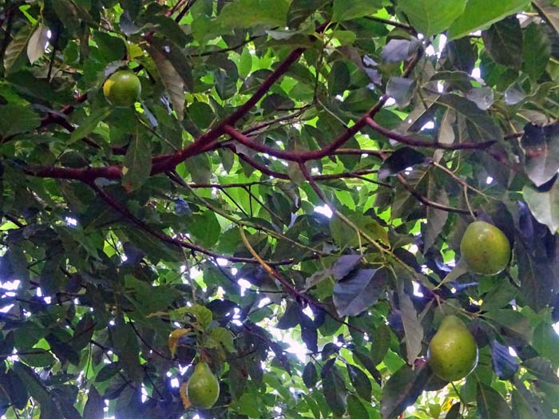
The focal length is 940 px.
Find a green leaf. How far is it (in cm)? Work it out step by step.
Location: (434, 214)
Edge pixels: (428, 249), (433, 176)
Span in pixels = √((433 − 428)² + (249 − 176)²) = 73 px
Actual span ≈ 14.2 cm
Distance = focal length × actual span ÷ span in pixels = 940 × 14.2 ÷ 73 = 182.8 cm
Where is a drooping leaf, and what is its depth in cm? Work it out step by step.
Location: (410, 327)
Edge pixels: (404, 292), (413, 364)
Span in pixels = √((413 − 404)² + (364 − 292)²) = 73 px
Actual span ≈ 12.6 cm
Distance = focal length × actual span ÷ span in pixels = 940 × 12.6 ÷ 73 = 162.2 cm
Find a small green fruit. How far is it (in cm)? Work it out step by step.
Location: (452, 350)
Edge pixels: (452, 381), (453, 316)
Span in pixels = √((453 − 452)² + (381 − 316)²) = 65 px
Actual span ≈ 11.4 cm
Distance = focal length × actual span ÷ span in pixels = 940 × 11.4 ÷ 65 = 164.9 cm
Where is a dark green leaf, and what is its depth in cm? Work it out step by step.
Location: (136, 163)
Edge pixels: (132, 190), (142, 136)
Span in pixels = √((142 − 132)² + (190 − 136)²) = 55 px
Actual span ≈ 11.0 cm
Distance = focal length × actual span ÷ span in pixels = 940 × 11.0 ÷ 55 = 188.0 cm
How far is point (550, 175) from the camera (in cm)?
148.6
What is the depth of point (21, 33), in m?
1.88
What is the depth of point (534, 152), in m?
1.50
